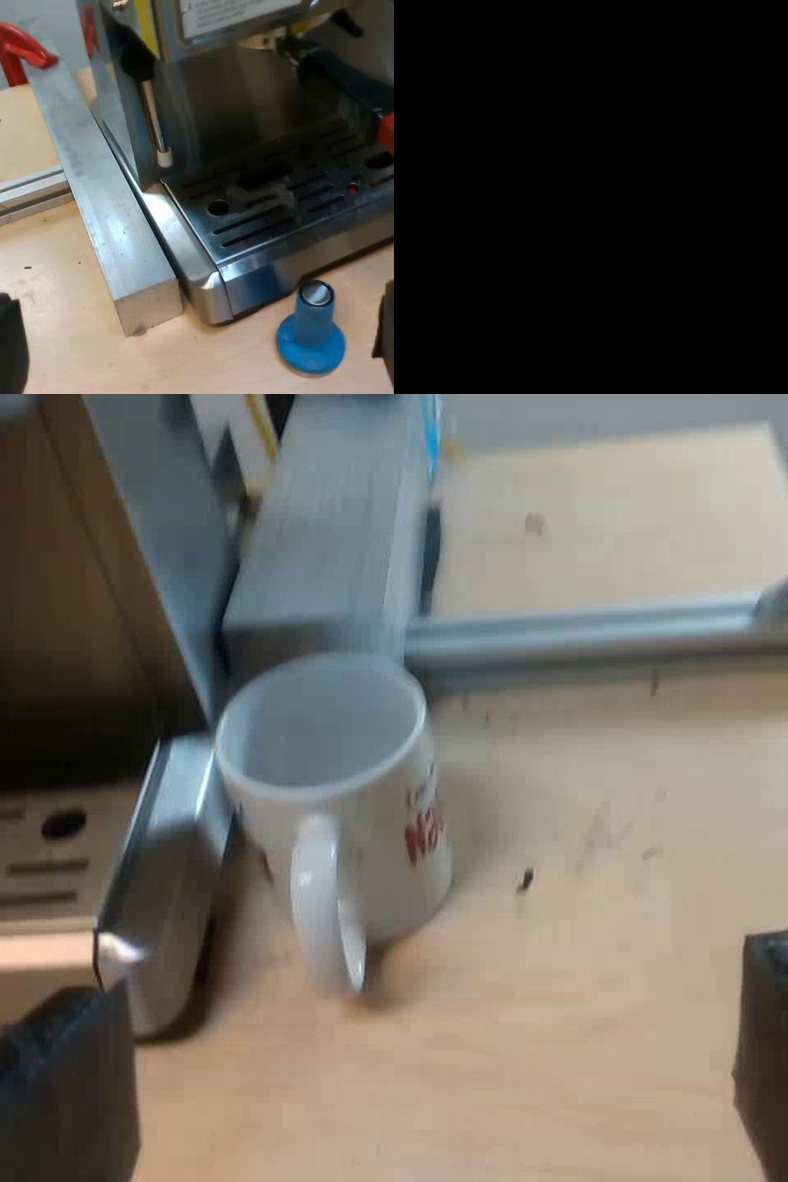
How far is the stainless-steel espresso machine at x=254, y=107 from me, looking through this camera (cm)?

Roughly 44.8 cm.

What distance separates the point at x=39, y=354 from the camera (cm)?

Maybe 39.6 cm.

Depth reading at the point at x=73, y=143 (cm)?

Estimated at 51.2 cm.

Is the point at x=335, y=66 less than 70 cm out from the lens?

yep

